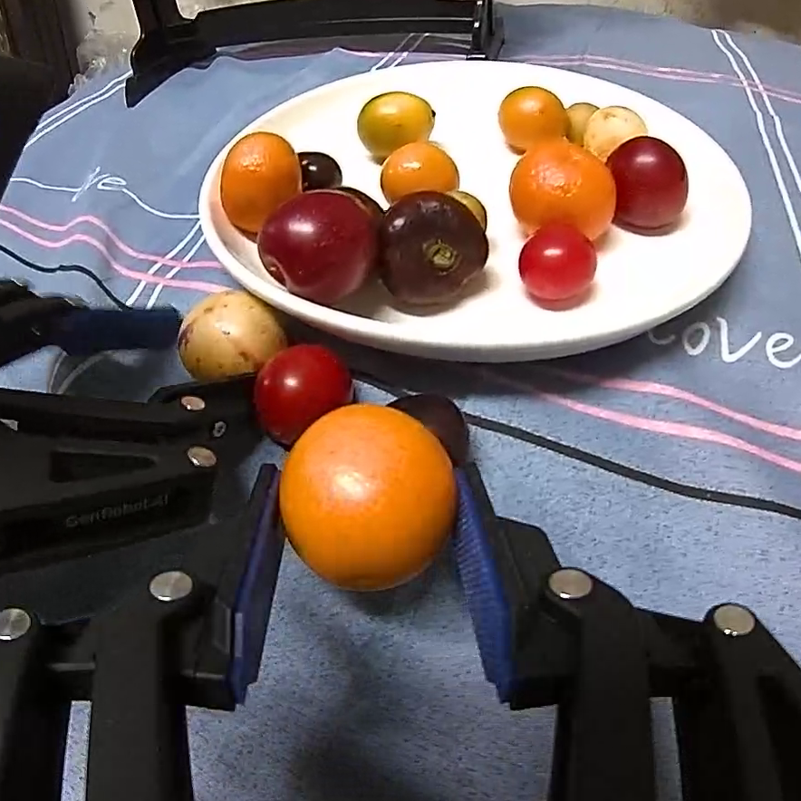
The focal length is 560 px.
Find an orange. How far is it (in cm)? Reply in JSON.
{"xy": [367, 485], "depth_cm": 10.0}
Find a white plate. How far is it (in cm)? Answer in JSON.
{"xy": [649, 276], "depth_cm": 20.7}
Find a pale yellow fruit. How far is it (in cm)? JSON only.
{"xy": [613, 125], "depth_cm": 24.7}
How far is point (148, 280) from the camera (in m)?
0.259
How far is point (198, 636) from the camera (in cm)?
6.8
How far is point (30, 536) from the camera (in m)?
0.095
